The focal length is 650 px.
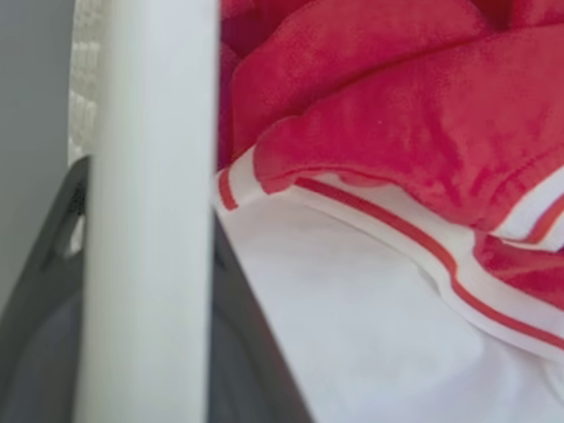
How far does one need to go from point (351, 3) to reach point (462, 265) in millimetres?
71

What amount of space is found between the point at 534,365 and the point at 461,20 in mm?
95

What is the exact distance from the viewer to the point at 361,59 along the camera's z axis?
0.530ft

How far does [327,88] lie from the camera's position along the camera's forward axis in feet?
0.536

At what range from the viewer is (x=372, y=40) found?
0.160m

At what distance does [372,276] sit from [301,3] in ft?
0.236

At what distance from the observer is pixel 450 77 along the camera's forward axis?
0.503 ft

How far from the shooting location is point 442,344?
187 mm

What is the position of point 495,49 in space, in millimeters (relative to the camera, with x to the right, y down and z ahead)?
(47, -37, 157)

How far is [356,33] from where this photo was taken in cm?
16.0

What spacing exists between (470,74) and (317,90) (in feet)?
0.109

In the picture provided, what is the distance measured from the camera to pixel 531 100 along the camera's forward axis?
0.526 ft

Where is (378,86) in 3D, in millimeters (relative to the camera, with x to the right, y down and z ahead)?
(22, -29, 156)

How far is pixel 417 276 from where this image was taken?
0.590 ft

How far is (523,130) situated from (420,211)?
2.9 centimetres

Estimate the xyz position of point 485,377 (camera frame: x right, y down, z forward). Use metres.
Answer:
(0.052, 0.043, 0.193)

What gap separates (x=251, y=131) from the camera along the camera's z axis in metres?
0.166
